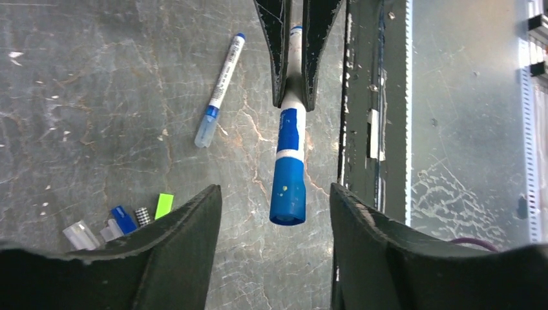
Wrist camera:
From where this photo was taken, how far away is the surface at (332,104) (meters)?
0.363 m
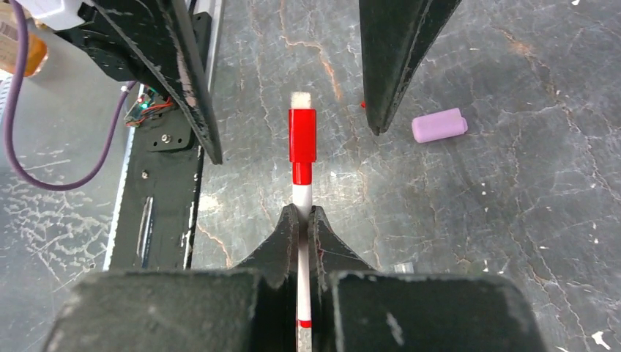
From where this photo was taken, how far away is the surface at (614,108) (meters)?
0.240 m
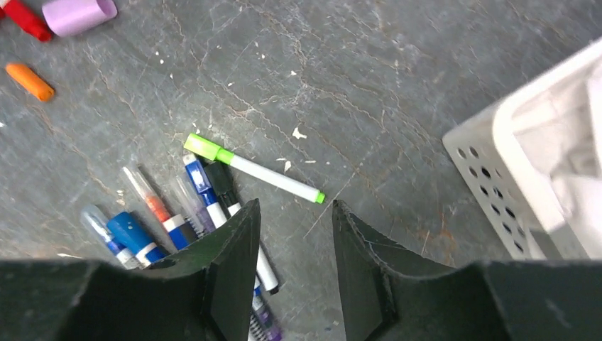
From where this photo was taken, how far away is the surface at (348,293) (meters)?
0.094 m
